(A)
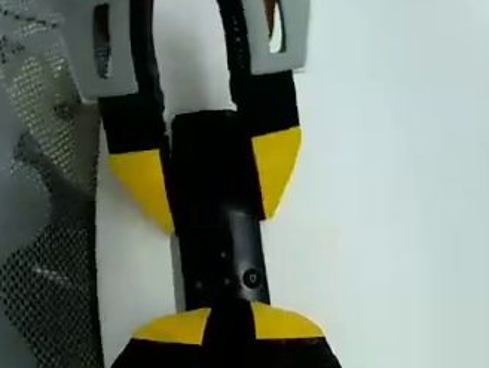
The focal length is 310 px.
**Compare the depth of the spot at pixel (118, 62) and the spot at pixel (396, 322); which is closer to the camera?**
spot at pixel (118, 62)

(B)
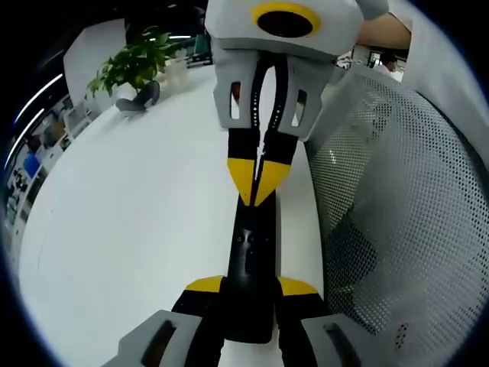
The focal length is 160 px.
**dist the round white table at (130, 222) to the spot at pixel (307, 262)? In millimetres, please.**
207

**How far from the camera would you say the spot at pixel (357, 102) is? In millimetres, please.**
150

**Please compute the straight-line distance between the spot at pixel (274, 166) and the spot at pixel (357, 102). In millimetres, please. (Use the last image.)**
160

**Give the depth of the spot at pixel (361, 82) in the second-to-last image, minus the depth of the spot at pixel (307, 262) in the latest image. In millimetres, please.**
58

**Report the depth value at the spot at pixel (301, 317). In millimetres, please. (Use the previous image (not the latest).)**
99

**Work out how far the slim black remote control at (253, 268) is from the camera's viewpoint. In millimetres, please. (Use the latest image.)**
116

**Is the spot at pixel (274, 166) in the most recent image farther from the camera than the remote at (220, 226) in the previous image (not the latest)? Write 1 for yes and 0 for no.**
0

